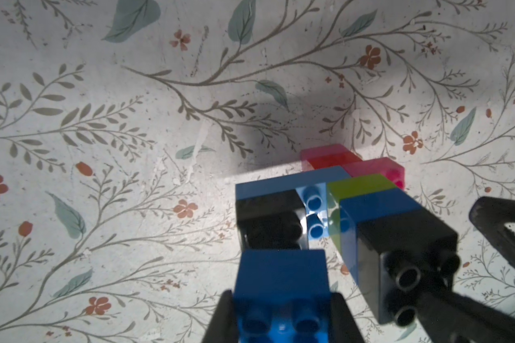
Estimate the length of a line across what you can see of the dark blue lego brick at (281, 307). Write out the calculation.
Actual size: about 3.0 cm
Endpoints: (235, 307), (329, 307)
Size in the image = 329 - 235 = 94 px
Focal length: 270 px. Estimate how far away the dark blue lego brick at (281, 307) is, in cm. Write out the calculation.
Depth = focal length * actual size / size in the image = 270 * 3.0 / 94 = 8.6 cm
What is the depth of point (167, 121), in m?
0.170
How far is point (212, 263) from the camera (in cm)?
20.4
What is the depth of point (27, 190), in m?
0.159
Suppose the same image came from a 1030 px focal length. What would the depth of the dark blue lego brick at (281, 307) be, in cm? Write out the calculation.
Depth = focal length * actual size / size in the image = 1030 * 3.0 / 94 = 32.9 cm
